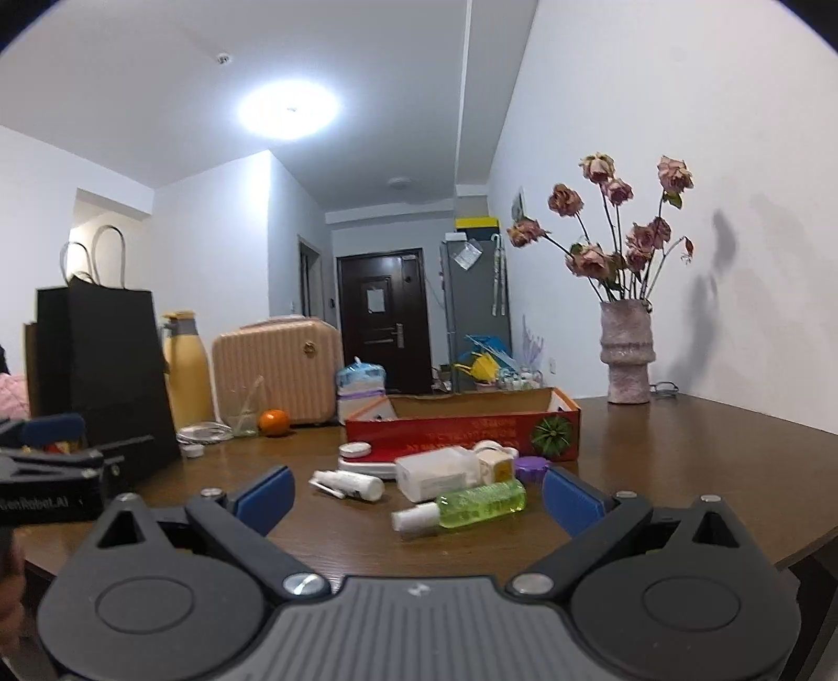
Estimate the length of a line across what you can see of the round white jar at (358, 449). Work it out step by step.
Real span: about 4.3 cm
Opposite edges: (339, 451), (371, 449)
Span in the image = sqrt((371 - 339)^2 + (451 - 449)^2) = 32 px
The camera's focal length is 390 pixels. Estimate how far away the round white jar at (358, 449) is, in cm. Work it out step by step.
Depth = focal length * real span / span in the image = 390 * 4.3 / 32 = 52.4 cm
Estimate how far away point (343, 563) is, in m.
0.290
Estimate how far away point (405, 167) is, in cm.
354.0
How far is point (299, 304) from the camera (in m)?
3.691
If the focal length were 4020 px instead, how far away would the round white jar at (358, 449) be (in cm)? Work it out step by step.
Depth = focal length * real span / span in the image = 4020 * 4.3 / 32 = 540.2 cm
